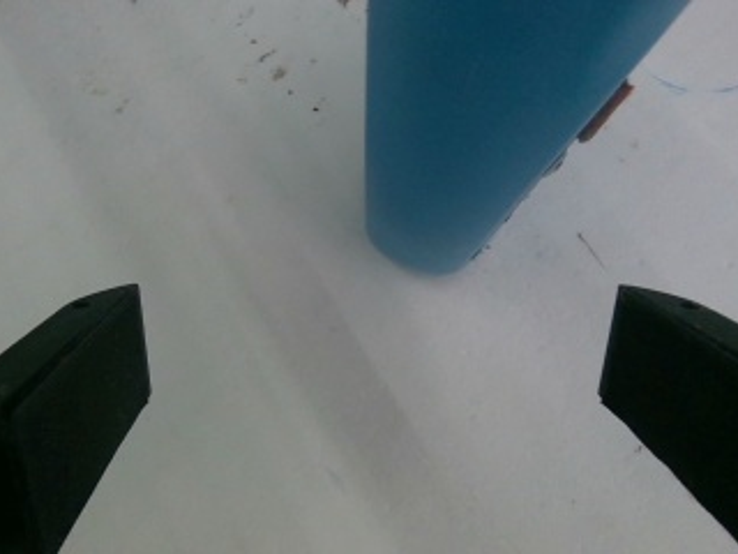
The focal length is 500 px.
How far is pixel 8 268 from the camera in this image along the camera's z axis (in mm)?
191

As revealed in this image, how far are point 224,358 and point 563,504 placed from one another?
0.13 metres

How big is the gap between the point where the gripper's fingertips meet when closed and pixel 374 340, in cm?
7.5

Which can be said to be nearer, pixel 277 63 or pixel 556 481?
pixel 556 481

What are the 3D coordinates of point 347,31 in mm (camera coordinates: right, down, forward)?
(-9, -102, 208)

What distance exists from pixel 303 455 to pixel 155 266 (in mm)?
92

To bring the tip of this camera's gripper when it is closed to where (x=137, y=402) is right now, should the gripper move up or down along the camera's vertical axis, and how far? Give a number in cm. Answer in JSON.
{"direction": "down", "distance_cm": 1.7}

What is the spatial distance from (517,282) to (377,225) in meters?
0.06

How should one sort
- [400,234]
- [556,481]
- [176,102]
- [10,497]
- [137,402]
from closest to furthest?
[10,497]
[137,402]
[400,234]
[556,481]
[176,102]

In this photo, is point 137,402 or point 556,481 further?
point 556,481

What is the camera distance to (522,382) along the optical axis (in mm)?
183

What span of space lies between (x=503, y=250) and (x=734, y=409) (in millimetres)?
120

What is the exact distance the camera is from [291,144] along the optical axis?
199mm

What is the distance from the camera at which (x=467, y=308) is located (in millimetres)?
187

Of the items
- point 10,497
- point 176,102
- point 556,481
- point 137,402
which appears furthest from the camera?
point 176,102

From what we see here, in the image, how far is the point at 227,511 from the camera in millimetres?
175

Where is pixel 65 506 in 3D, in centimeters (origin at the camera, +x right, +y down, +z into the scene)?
(-4.2, 3.2, 6.6)

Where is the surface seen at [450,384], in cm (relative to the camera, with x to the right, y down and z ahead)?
(2.9, 3.8, 18.3)

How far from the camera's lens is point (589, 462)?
178 millimetres

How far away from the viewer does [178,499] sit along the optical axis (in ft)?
0.58

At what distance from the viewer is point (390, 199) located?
0.14 m

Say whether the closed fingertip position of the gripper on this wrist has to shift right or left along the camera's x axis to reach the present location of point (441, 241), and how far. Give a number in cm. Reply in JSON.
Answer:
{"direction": "right", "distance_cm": 2.2}

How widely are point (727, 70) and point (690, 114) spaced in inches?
0.92

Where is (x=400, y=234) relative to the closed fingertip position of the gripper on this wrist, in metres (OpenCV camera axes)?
(0.010, -0.020, 0.044)

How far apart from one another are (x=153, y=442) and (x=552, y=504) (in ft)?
0.47

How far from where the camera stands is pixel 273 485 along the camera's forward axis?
17.7 centimetres

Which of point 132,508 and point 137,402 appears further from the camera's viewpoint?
point 132,508
